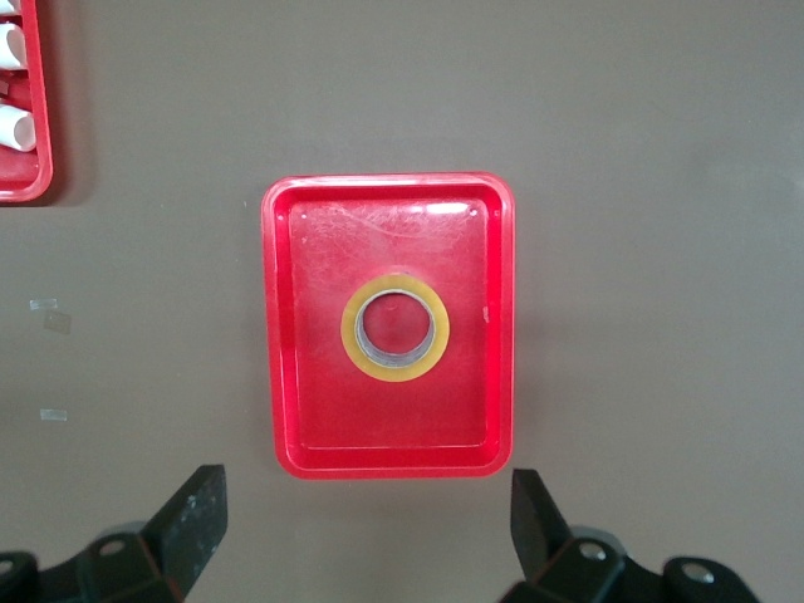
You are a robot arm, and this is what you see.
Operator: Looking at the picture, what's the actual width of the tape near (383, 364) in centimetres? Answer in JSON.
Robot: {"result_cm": 11.1}
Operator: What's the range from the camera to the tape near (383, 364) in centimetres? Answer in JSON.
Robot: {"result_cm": 50.6}
